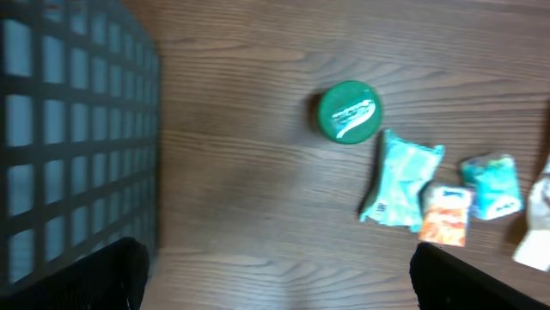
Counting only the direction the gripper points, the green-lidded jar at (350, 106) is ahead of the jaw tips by 20.4cm.
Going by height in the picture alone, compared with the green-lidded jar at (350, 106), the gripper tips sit lower.
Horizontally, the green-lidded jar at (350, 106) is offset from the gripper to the right.
